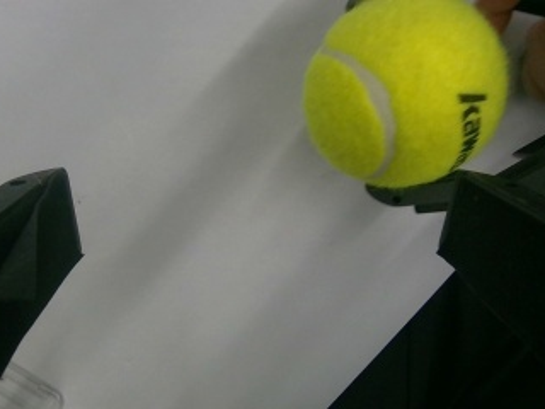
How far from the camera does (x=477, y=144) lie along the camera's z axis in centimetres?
12.5

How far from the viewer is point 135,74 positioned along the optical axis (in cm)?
18.1

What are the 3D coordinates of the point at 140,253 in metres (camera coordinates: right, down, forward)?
(-0.072, 0.026, 0.195)

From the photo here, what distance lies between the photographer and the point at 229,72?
189 millimetres

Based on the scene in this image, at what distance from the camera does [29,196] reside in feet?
0.217

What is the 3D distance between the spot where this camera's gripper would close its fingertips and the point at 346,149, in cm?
3.7

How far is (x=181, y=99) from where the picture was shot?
0.187m

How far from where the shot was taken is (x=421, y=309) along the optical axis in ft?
0.766

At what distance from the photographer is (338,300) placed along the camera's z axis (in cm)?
22.1

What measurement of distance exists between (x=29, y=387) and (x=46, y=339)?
0.098ft

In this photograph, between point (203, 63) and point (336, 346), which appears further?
point (336, 346)

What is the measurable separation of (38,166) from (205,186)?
0.280 ft

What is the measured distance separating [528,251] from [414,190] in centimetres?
7.4

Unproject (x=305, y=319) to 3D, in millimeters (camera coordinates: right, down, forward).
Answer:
(19, 67, 219)

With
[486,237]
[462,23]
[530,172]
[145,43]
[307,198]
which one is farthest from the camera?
[307,198]

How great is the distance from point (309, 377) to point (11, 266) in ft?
0.656

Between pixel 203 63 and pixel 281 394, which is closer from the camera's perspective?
pixel 203 63

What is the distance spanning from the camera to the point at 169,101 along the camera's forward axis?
0.186 metres

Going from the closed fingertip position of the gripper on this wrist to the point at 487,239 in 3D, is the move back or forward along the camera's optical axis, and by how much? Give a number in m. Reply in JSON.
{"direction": "back", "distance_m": 0.026}

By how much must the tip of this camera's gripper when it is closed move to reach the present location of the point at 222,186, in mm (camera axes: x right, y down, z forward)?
(-23, -5, 90)

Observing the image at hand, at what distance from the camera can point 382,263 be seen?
0.222 meters

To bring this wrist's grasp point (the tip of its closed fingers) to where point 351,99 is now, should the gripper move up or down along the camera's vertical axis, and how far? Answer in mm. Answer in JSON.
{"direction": "up", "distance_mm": 28}

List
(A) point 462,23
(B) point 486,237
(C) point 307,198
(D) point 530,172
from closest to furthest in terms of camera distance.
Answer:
(B) point 486,237, (A) point 462,23, (D) point 530,172, (C) point 307,198

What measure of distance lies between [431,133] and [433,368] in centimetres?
19.3

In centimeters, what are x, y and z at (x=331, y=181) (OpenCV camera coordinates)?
(3.2, -1.3, 20.9)

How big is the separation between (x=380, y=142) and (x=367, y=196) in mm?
98

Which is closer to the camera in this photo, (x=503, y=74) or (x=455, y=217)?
(x=455, y=217)
